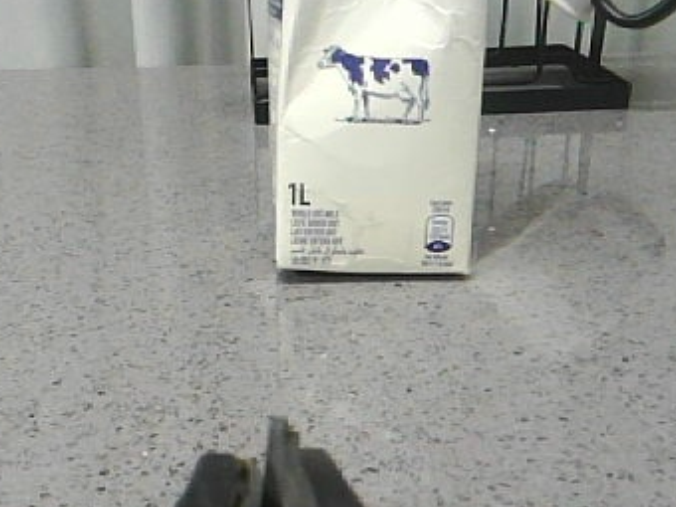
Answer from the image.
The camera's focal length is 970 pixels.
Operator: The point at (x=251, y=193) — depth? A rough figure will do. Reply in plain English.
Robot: From the lens, the point at (x=251, y=193) is about 473 mm away.
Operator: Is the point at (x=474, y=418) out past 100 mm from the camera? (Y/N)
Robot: Y
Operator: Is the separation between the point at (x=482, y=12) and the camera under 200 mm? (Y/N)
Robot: N
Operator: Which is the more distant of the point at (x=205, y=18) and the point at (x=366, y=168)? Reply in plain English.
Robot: Between the point at (x=205, y=18) and the point at (x=366, y=168), the one lying at greater depth is the point at (x=205, y=18).
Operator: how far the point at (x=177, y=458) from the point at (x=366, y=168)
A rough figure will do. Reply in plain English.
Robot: distance from the point at (x=177, y=458) to the point at (x=366, y=168) is roughly 136 mm
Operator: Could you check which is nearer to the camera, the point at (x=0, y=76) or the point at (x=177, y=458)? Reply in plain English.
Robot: Between the point at (x=0, y=76) and the point at (x=177, y=458), the one closer to the camera is the point at (x=177, y=458).
